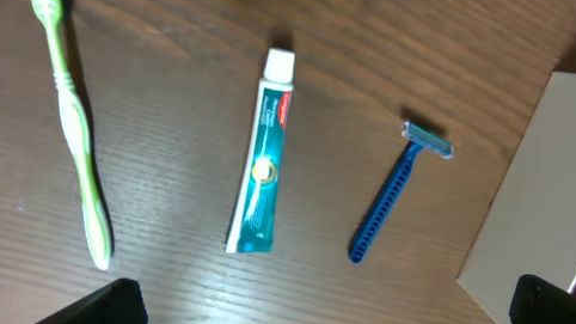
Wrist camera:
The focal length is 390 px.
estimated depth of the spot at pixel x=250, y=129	26 centimeters
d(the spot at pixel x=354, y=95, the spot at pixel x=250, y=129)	8 centimeters
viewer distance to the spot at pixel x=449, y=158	29 centimeters
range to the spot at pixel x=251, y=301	30 centimeters
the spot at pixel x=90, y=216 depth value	26 centimeters
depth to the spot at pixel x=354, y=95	27 centimeters
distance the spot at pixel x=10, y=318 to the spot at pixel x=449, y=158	33 centimeters
